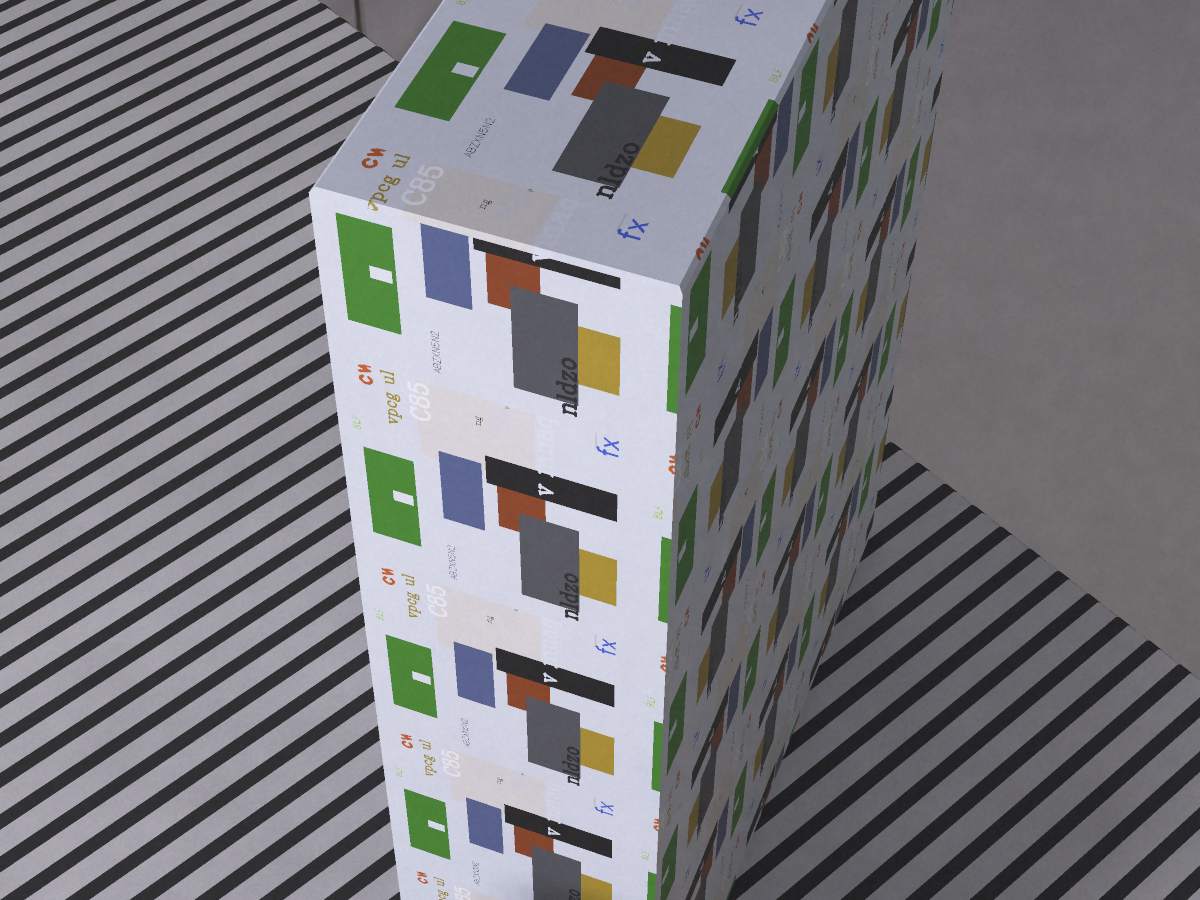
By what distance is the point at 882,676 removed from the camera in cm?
61.0

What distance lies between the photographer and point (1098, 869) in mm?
570

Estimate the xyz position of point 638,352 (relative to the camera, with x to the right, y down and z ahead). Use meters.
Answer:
(0.006, -0.015, 0.330)

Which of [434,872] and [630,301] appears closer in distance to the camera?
[630,301]

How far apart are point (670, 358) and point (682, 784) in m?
0.140

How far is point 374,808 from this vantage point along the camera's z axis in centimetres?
58.1

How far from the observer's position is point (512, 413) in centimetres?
35.1

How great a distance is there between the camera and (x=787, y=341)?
0.413m

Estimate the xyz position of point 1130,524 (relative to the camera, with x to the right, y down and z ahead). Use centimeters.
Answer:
(36.6, 5.1, 151.1)

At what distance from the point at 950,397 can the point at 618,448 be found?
1.266 meters

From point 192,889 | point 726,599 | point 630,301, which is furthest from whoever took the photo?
point 192,889

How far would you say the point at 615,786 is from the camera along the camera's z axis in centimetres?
42.3

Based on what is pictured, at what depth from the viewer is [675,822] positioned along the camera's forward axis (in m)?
0.447

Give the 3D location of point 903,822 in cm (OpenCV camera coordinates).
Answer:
(8.0, 9.9, 57.9)

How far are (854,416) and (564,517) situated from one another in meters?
0.183

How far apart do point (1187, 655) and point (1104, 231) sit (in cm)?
40.4

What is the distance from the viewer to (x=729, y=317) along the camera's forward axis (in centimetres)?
35.4

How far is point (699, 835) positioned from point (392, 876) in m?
0.116

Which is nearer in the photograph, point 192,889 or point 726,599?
point 726,599

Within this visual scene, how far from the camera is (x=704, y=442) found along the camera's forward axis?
1.193 feet

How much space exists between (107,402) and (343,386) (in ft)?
1.089

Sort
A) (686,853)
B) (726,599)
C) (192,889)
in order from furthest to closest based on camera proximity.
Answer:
(192,889) → (686,853) → (726,599)
